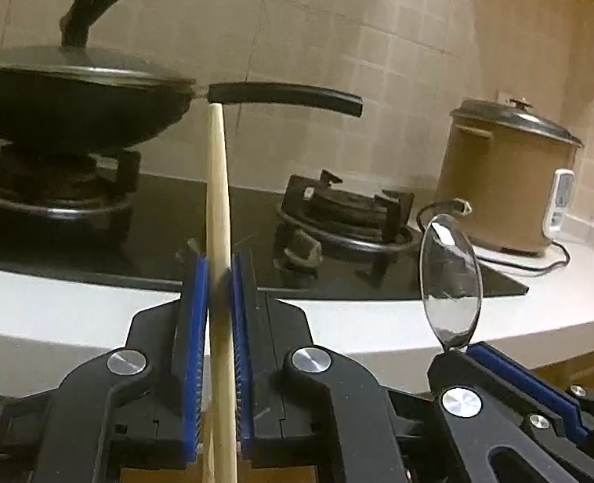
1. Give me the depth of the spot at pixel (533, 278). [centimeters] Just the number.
65.9
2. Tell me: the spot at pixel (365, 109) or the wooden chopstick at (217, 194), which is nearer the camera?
wooden chopstick at (217, 194)
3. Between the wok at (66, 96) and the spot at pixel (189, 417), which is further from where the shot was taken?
wok at (66, 96)
